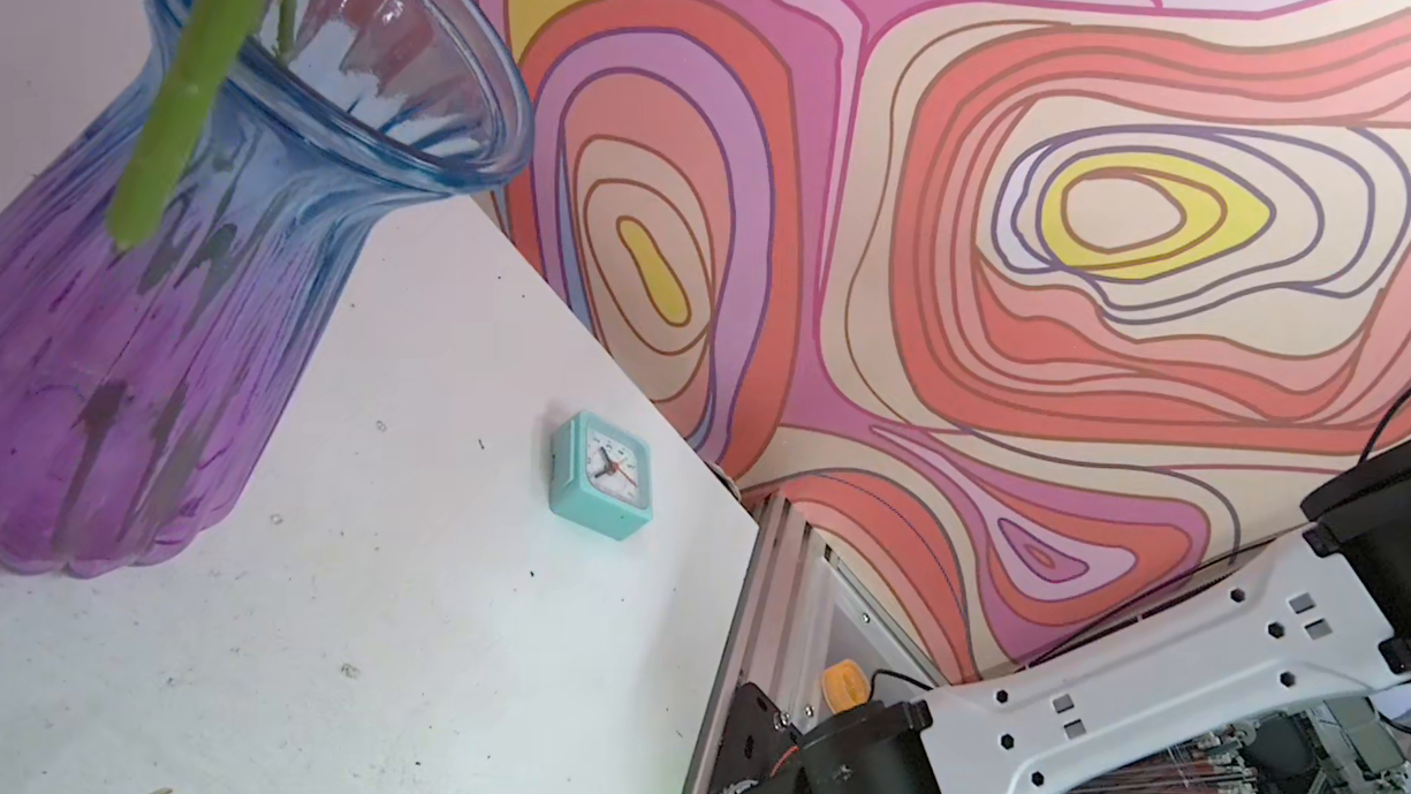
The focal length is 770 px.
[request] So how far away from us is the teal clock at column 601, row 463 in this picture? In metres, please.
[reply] Around 0.487 metres
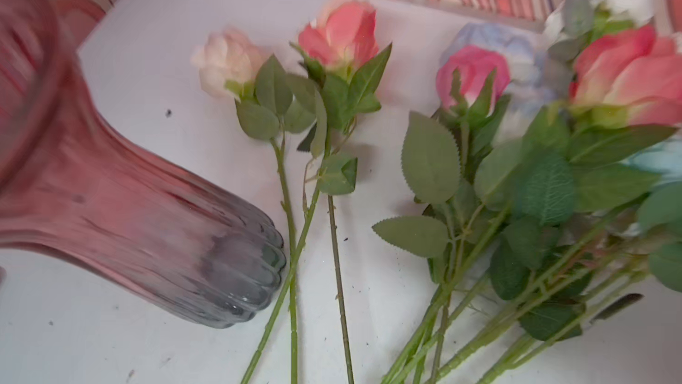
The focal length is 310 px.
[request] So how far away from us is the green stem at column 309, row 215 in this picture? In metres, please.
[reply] Around 0.298 metres
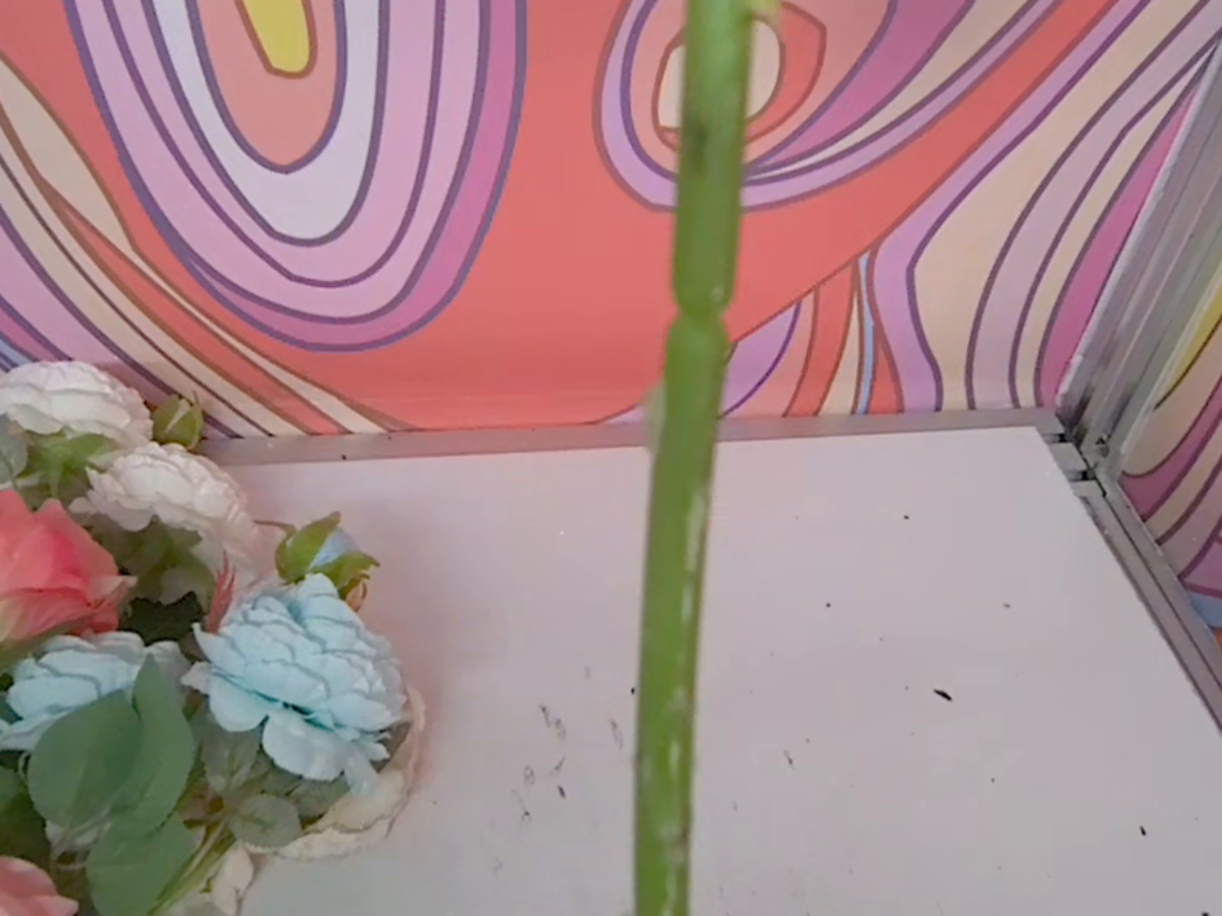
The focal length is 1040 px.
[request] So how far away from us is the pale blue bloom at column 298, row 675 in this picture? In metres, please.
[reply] Around 0.325 metres
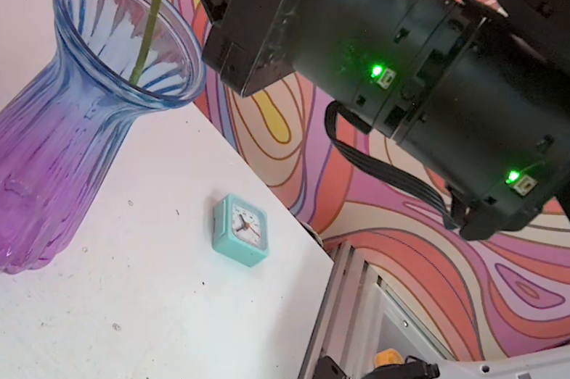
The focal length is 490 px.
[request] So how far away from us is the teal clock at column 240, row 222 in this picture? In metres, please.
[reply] Around 0.557 metres
